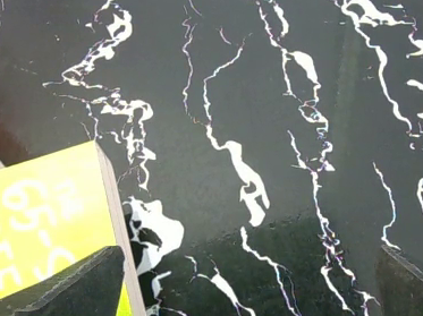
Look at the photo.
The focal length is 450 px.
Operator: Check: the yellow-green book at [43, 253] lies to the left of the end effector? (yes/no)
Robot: yes
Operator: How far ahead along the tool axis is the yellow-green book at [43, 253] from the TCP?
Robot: The yellow-green book at [43, 253]: 1.3 centimetres.
